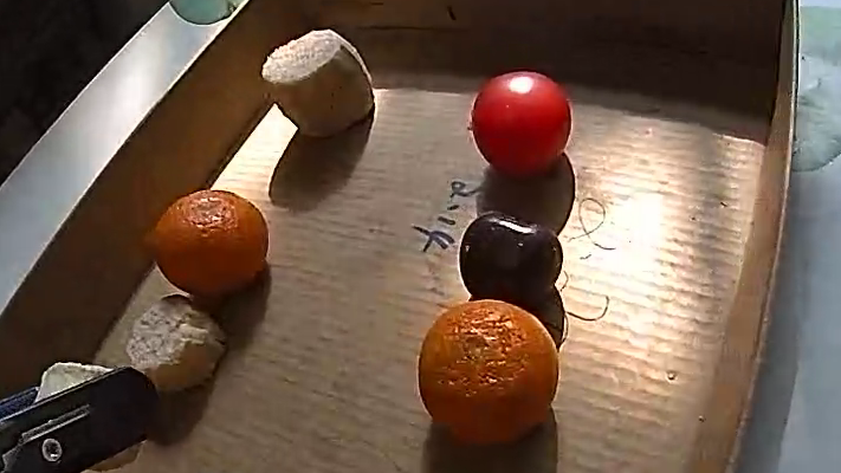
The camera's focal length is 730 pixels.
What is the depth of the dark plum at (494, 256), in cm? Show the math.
Physical size ≈ 2.6 cm
Endpoints: (459, 250), (560, 268)
Size in pixels = √((560 − 459)² + (268 − 250)²) = 103 px
Distance = focal length × physical size ÷ size in pixels = 730 × 2.6 ÷ 103 = 18.4 cm
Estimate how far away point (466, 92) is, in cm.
24.2
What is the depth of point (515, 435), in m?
0.162
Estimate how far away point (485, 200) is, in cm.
21.3
